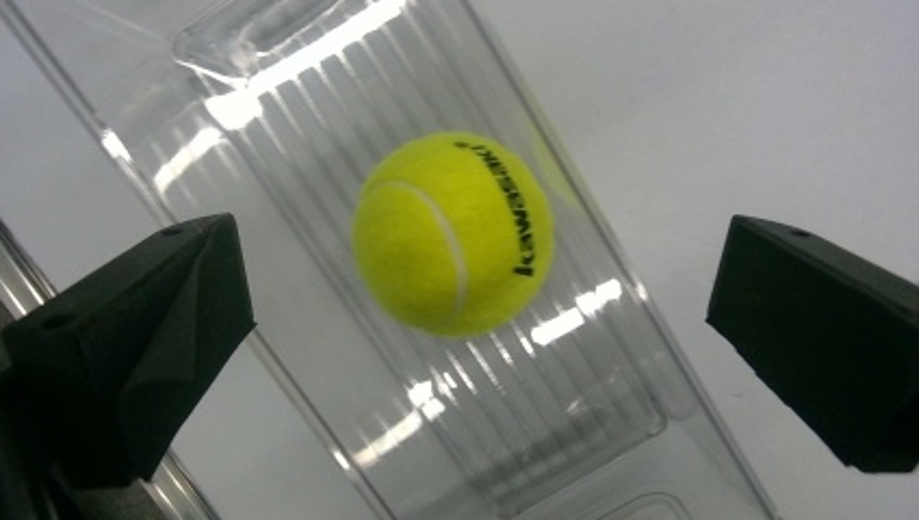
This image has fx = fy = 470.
[request] Tell me if the tennis ball at pixel (451, 232) would slide into a 99mm opening without touching the sides. (yes/no)
[reply] Yes.
